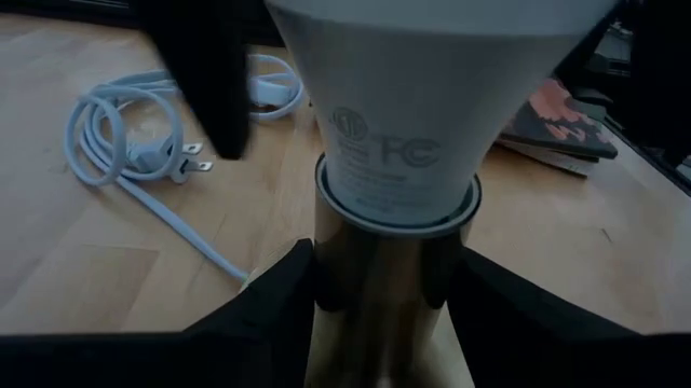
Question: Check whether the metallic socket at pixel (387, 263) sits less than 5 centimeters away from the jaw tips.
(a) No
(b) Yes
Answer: (b)

